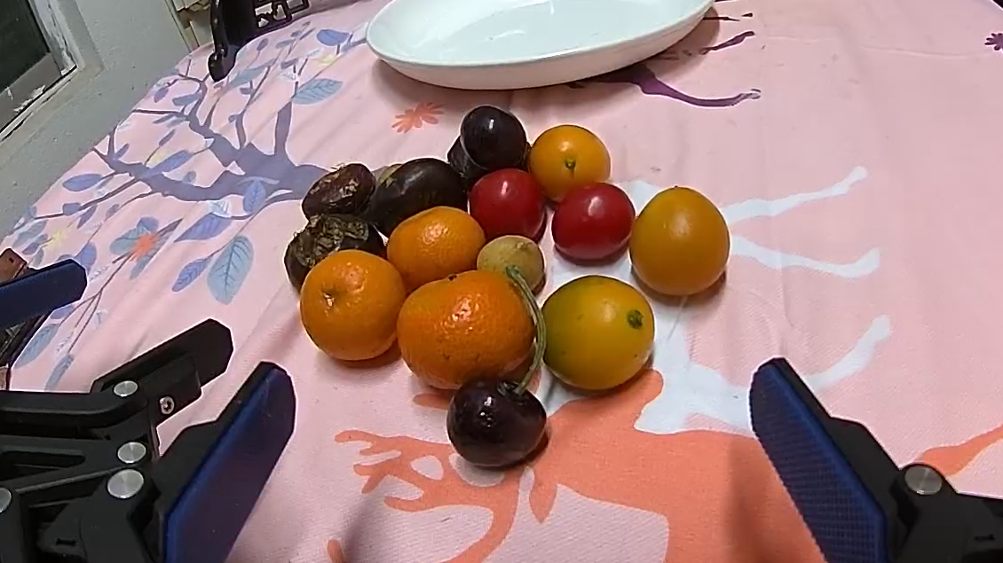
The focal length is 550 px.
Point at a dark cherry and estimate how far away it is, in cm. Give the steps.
Pixel: (496, 422)
Opposite edges: (446, 423), (546, 423)
Apparent span = 546 - 446 = 100 px
Actual span ≈ 2.8 cm
Distance = focal length * actual span / apparent span = 550 * 2.8 / 100 = 15.4 cm
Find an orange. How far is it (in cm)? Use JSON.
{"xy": [353, 294], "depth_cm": 17.8}
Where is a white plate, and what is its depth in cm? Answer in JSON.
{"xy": [560, 14], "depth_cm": 39.9}
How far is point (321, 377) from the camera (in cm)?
19.0
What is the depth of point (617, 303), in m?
0.16
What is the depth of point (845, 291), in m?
0.17
